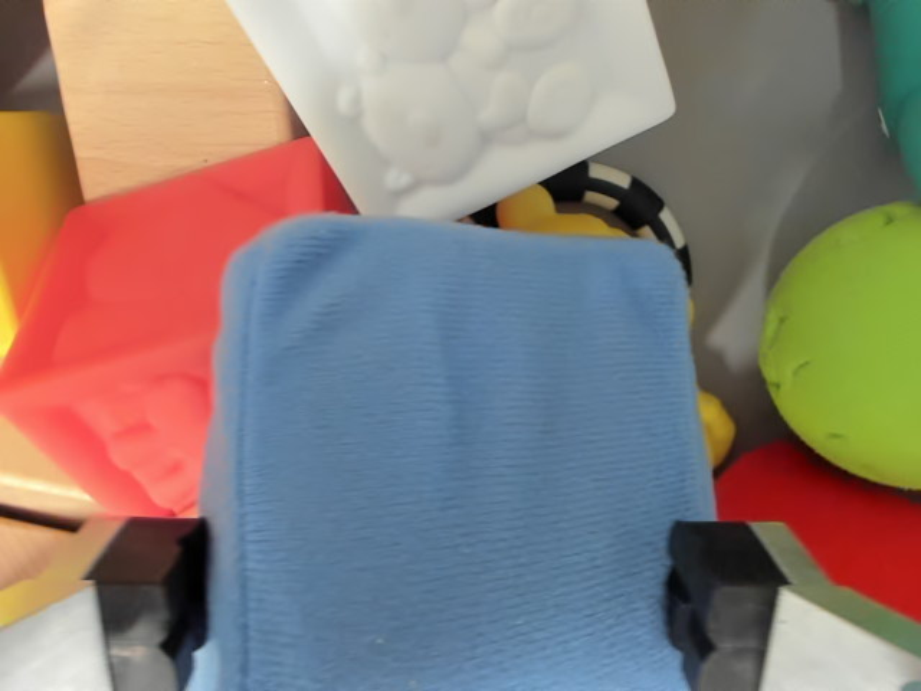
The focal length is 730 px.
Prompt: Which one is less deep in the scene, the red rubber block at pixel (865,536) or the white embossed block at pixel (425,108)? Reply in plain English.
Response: Between the red rubber block at pixel (865,536) and the white embossed block at pixel (425,108), the one that comes first in depth is the white embossed block.

